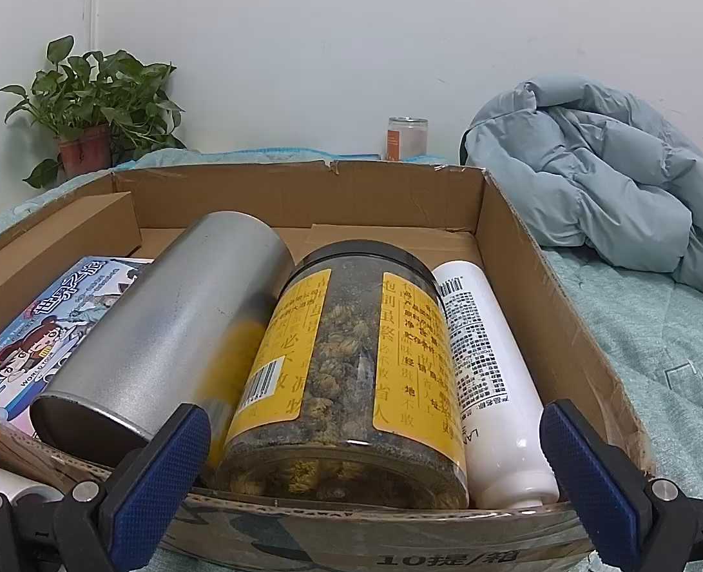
What depth would a depth sensor at the camera report for the jar seen at 354,371, in centimeters? Return JSON.
=> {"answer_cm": 11.1}
What depth would a depth sensor at the camera report for the spot at 682,114, in centimeters? Return JSON.
=> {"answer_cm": 67.1}
What depth would a depth sensor at the camera report for the spot at 173,267, in centimeters? Return JSON.
=> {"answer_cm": 17.2}
What depth would a depth sensor at the camera report for the spot at 158,226, in centimeters? Return JSON.
=> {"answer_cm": 42.9}
